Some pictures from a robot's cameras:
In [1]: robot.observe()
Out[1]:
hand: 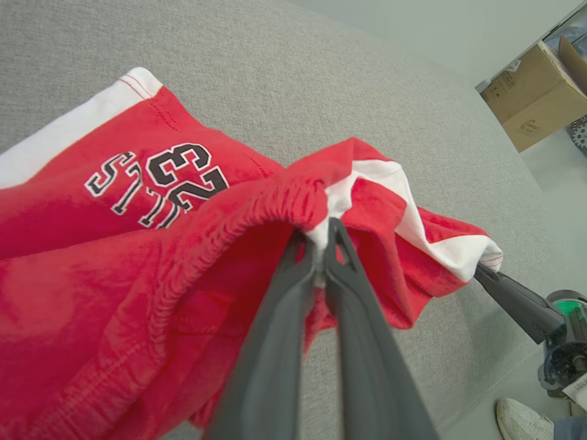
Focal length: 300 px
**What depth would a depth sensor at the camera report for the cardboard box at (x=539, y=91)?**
890 millimeters

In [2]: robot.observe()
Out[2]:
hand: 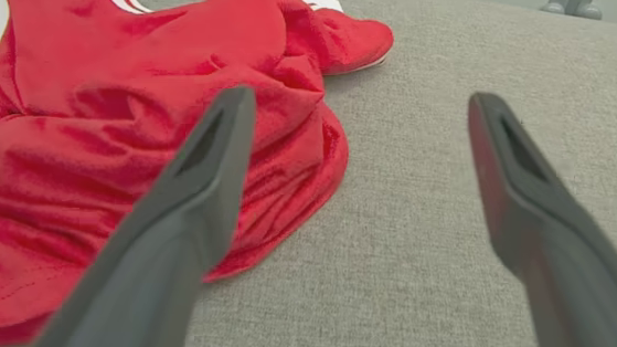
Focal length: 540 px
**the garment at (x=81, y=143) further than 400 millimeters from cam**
no

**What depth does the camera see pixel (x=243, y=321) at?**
209 millimeters

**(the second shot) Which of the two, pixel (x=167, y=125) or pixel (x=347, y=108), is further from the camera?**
pixel (x=347, y=108)

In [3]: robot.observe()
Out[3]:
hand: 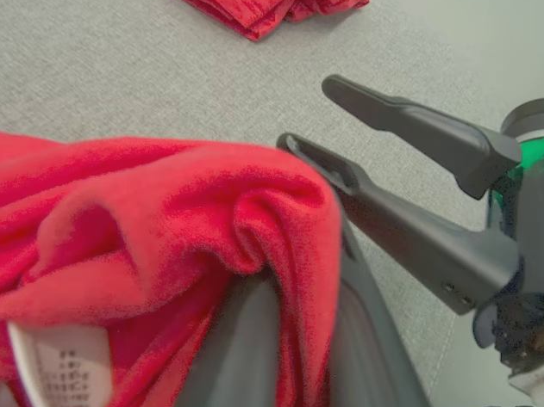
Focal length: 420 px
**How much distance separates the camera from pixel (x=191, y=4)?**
312 millimeters

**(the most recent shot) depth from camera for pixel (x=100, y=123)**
230 millimeters

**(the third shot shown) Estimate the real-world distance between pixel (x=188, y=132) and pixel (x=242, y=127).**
35 millimeters

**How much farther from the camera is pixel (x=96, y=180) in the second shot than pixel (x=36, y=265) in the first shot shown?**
83 millimeters

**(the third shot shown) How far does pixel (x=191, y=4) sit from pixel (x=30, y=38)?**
119 millimeters

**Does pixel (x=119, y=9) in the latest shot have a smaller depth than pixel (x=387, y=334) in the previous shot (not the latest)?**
no

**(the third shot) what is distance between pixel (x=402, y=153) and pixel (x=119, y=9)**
229 millimeters

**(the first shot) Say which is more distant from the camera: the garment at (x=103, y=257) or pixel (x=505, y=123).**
pixel (x=505, y=123)

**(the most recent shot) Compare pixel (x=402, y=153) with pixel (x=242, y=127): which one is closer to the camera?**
pixel (x=242, y=127)

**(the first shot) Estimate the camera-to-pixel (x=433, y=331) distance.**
217 millimeters

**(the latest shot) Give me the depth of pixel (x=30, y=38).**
246 millimeters

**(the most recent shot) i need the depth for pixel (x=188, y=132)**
248 millimeters

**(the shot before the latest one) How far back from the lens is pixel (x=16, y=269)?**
190 millimeters

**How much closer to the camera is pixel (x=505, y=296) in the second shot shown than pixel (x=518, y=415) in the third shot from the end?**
382 millimeters

